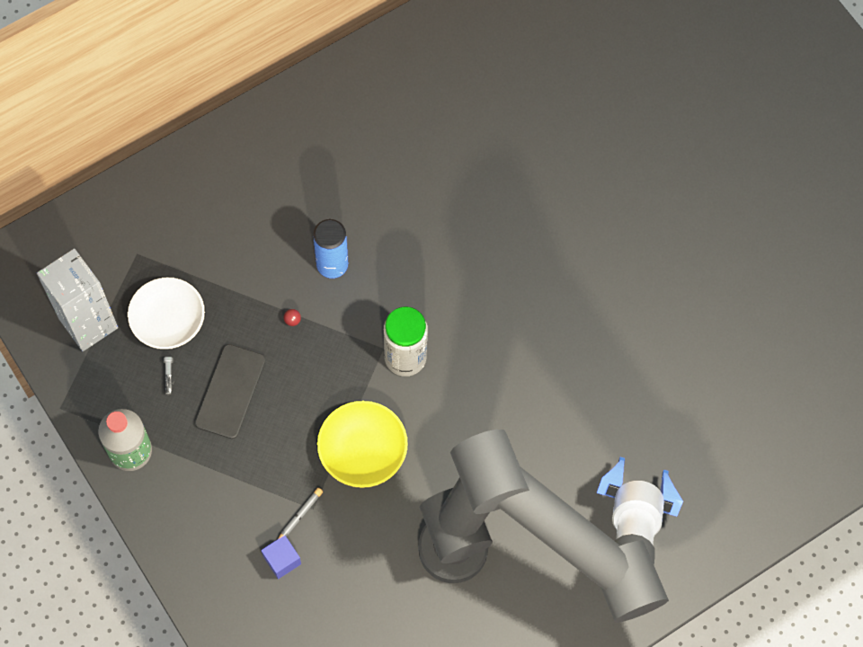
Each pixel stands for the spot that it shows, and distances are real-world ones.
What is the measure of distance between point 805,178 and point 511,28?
578 millimetres

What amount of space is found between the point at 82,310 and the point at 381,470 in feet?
1.770

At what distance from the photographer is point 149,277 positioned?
3.116 meters

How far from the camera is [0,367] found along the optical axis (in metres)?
3.957

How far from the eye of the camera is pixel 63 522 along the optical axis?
3.841m

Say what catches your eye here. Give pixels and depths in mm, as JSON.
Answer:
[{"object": "bolt", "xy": [168, 374], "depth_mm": 3043}, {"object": "bowl", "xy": [362, 444], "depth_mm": 3015}]

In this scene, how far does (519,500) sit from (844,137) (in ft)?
3.439

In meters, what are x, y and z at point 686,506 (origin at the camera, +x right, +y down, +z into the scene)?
(0.410, 0.294, 2.992)

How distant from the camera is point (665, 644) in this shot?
377.1 cm

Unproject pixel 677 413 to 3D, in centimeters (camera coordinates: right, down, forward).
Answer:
(40.2, 14.8, 304.6)

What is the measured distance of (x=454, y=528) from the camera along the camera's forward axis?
2.739 metres

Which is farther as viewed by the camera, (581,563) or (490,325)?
(490,325)

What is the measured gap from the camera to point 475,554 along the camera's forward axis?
292.2 cm

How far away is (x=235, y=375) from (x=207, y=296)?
0.152 meters

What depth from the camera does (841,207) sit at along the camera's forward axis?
318.2 centimetres

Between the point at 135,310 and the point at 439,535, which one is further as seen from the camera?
the point at 135,310

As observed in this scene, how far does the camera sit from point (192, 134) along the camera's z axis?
3.211 metres

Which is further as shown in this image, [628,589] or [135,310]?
[135,310]
